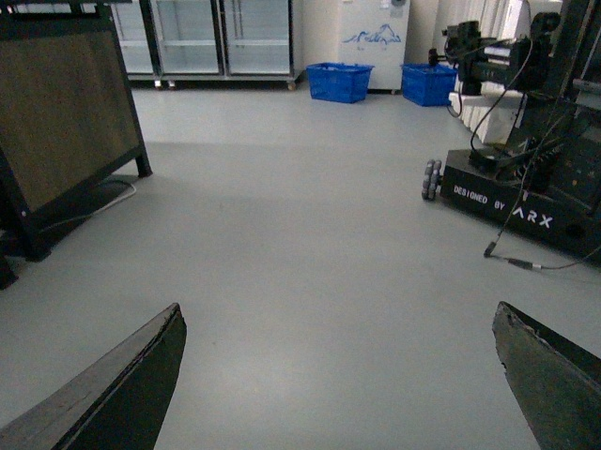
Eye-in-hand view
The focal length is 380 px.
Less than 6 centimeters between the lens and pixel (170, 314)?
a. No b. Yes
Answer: a
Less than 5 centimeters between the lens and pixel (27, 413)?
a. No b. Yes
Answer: a
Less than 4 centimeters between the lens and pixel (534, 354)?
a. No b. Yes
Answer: a
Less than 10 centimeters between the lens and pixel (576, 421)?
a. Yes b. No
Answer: a
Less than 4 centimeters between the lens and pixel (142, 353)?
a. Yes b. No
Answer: b
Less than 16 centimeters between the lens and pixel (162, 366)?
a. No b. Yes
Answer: b
